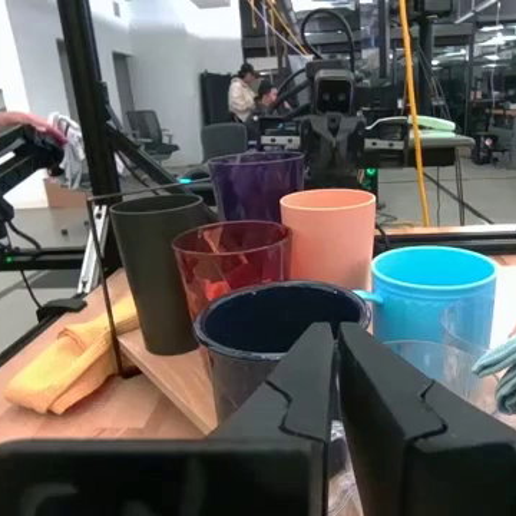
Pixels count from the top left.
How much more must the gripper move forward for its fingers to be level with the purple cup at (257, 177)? 30.5 centimeters
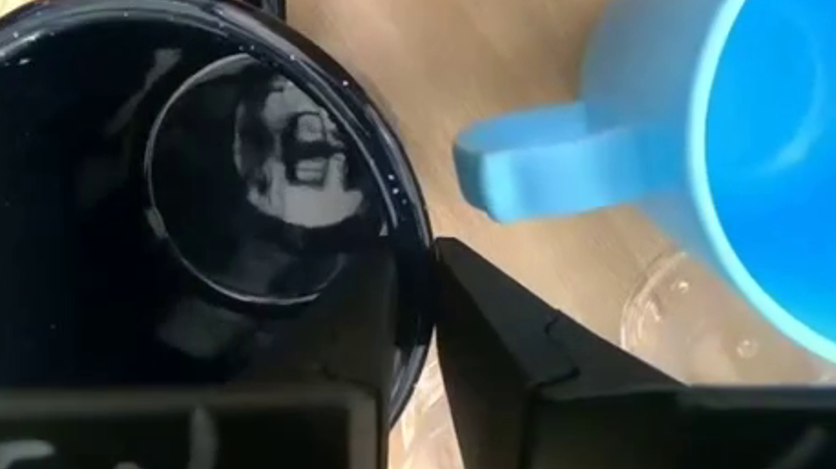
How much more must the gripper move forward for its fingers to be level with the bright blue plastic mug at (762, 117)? 6.6 centimeters
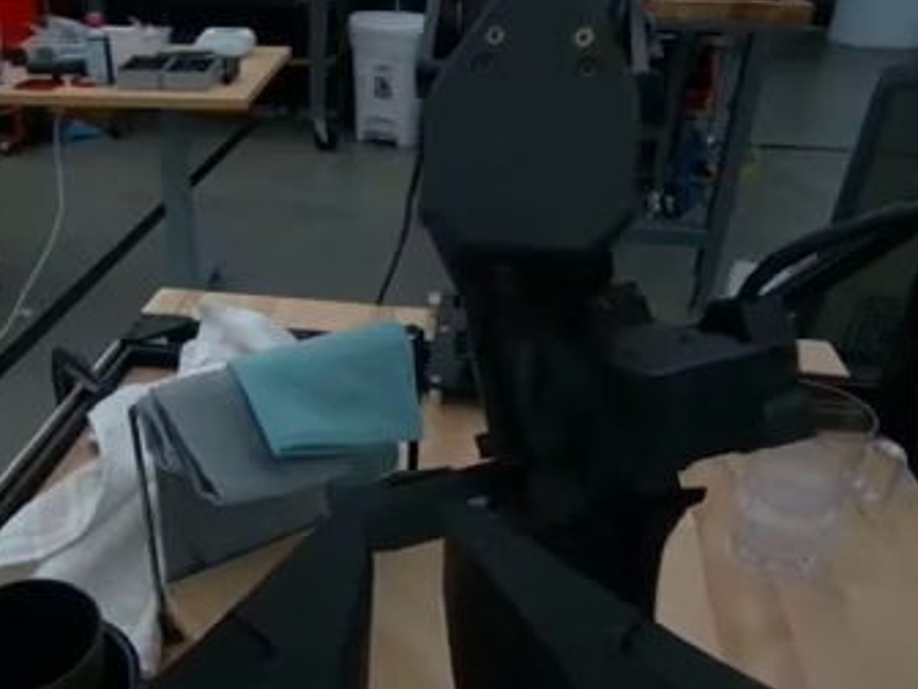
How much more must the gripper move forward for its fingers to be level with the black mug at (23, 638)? 28.9 centimeters
